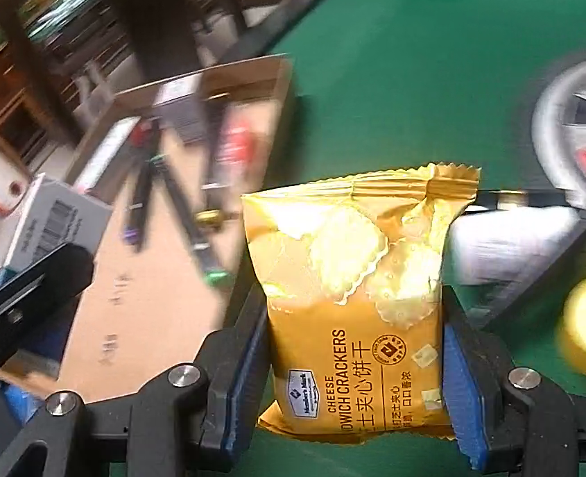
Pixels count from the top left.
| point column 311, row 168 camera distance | 12.3 in. |
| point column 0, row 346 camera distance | 4.2 in. |
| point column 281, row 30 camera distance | 17.9 in. |
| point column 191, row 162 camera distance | 14.0 in. |
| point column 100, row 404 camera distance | 3.1 in. |
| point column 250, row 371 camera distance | 3.4 in. |
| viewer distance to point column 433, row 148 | 11.0 in. |
